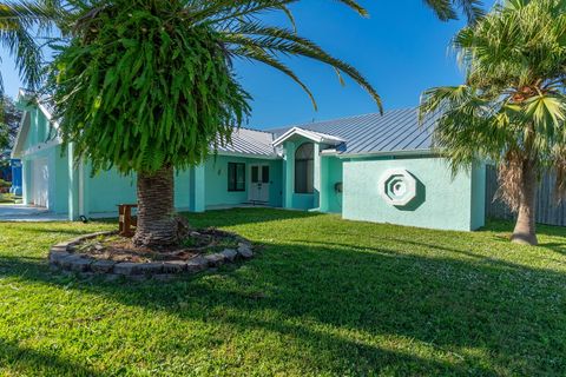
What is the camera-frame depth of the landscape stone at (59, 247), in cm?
567.6
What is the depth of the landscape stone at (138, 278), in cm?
468.0
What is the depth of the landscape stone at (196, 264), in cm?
505.5
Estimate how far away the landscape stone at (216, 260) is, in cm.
532.0
